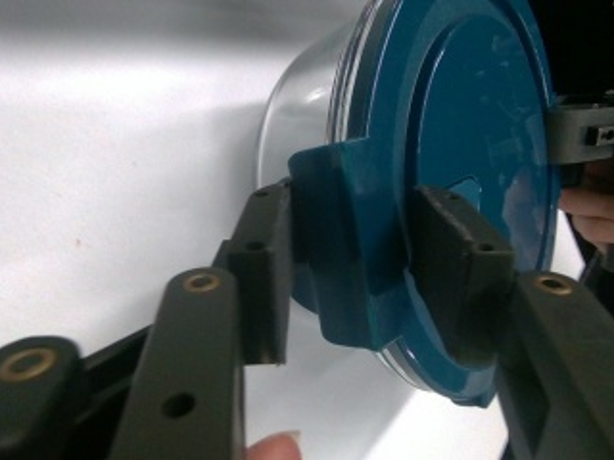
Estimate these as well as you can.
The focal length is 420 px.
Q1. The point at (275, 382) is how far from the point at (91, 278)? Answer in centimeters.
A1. approx. 7.2 centimeters

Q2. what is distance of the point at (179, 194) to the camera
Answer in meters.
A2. approx. 0.145 meters

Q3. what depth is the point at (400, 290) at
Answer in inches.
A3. approx. 4.3 inches

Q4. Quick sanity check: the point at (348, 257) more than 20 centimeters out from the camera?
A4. nope

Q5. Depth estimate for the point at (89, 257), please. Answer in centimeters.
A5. approx. 12.0 centimeters

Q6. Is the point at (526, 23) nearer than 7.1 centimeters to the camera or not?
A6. nope

